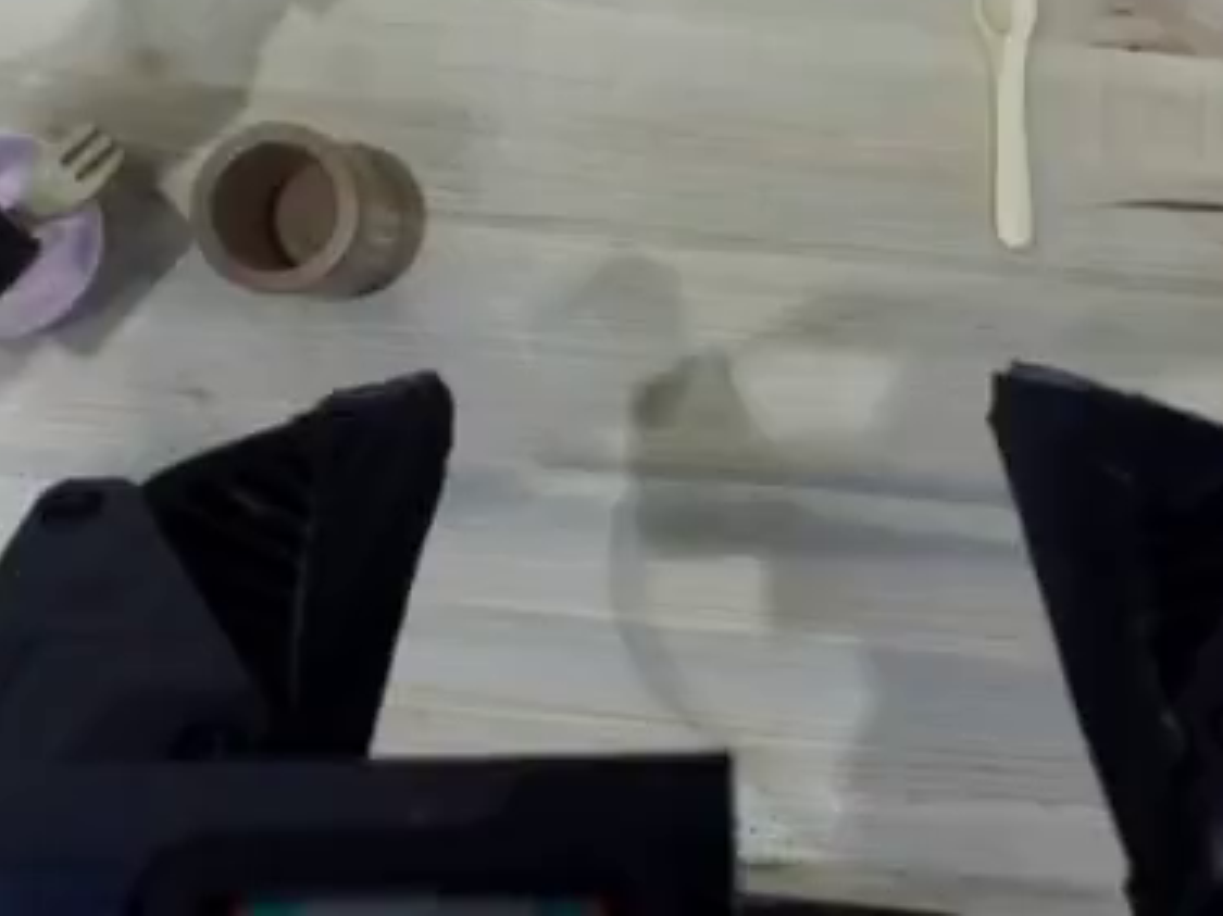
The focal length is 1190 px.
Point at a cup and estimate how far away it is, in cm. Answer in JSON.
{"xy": [304, 210], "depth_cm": 44.2}
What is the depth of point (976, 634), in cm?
45.6
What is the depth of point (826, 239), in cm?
46.1
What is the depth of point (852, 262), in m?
0.461
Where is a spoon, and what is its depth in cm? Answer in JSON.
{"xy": [1006, 86], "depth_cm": 46.1}
